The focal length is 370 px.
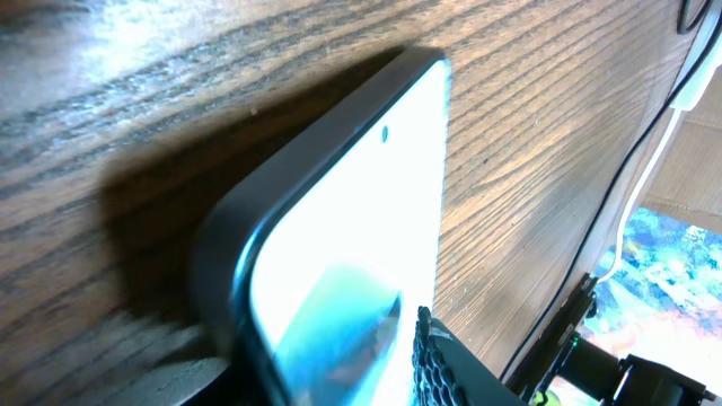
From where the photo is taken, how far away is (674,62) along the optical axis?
0.36m

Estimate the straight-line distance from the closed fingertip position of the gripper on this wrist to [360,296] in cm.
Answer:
1.0

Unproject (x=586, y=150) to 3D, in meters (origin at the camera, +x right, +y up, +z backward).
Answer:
(0.155, 0.037, -0.252)

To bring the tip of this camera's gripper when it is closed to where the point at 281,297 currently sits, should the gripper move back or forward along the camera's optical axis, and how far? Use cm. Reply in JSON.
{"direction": "back", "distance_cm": 2.2}

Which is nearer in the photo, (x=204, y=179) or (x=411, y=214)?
(x=204, y=179)

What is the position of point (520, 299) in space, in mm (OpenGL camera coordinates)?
(130, -79, -300)

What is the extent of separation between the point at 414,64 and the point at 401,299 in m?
0.07

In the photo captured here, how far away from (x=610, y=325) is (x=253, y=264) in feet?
4.24

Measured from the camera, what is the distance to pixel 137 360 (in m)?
0.07

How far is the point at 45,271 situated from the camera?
0.171 feet

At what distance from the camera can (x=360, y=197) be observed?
0.272ft

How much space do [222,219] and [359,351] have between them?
2.54 inches

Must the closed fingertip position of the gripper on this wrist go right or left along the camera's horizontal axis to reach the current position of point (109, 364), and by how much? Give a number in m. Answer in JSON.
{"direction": "left", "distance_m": 0.044}

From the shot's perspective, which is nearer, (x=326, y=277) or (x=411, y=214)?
(x=326, y=277)

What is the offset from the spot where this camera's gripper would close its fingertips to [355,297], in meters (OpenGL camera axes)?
(-0.001, 0.009, -0.003)

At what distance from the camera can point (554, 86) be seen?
16.2 cm

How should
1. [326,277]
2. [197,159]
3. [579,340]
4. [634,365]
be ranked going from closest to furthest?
1. [197,159]
2. [326,277]
3. [634,365]
4. [579,340]

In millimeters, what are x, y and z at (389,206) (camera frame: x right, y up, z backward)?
(7, -1, -96)

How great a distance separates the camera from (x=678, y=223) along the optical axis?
2.735ft

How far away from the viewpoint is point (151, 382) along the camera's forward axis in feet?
0.24

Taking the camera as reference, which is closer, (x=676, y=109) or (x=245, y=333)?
(x=245, y=333)

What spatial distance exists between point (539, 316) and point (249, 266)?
1.416 feet

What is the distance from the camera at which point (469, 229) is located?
0.16m

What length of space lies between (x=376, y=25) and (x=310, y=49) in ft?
0.06

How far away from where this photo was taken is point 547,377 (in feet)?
1.50

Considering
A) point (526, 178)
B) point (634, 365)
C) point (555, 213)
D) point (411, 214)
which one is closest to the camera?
point (411, 214)

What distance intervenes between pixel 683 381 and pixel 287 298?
0.55 meters
